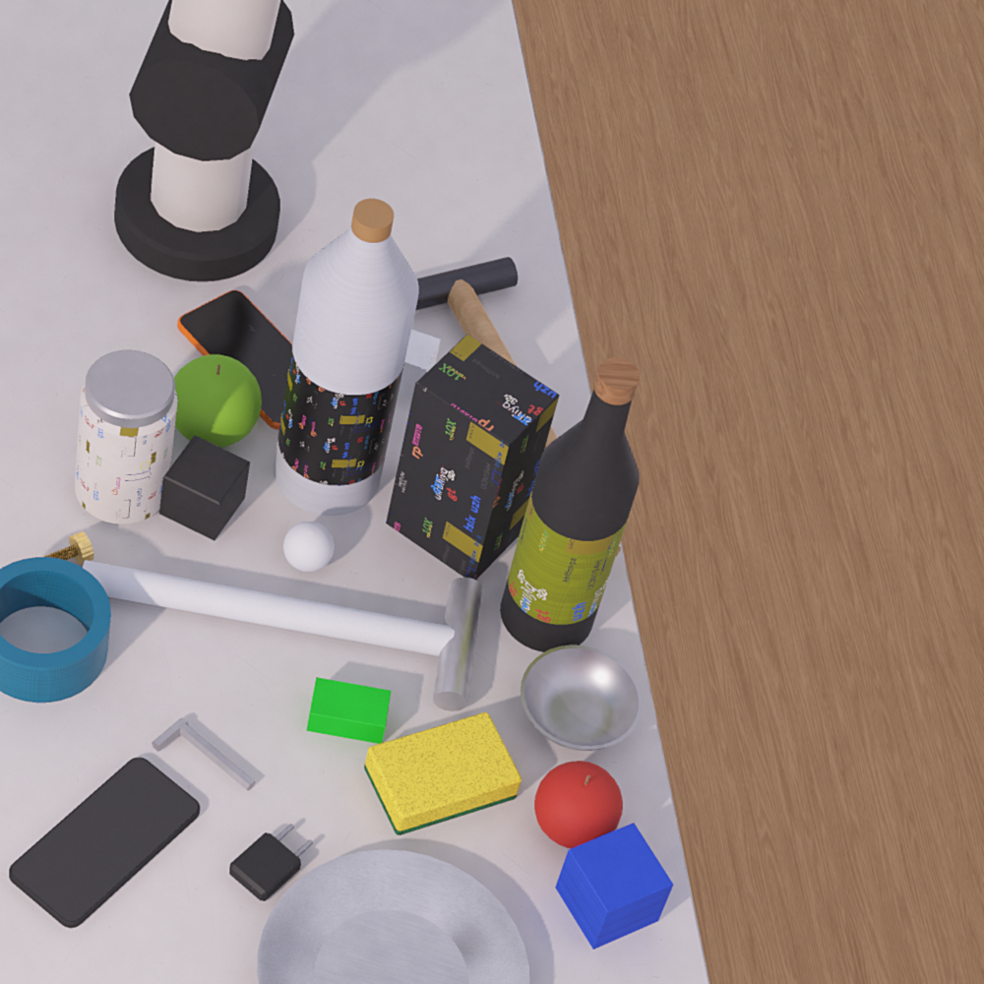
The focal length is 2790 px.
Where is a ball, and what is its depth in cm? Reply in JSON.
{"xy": [308, 546], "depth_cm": 219.1}
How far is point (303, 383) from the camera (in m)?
2.149
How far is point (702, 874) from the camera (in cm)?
314.6
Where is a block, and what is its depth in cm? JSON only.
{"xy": [613, 886], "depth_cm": 202.3}
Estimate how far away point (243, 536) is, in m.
2.232
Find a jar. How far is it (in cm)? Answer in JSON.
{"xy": [125, 436], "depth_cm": 212.6}
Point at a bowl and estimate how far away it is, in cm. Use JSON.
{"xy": [581, 698], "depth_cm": 218.4}
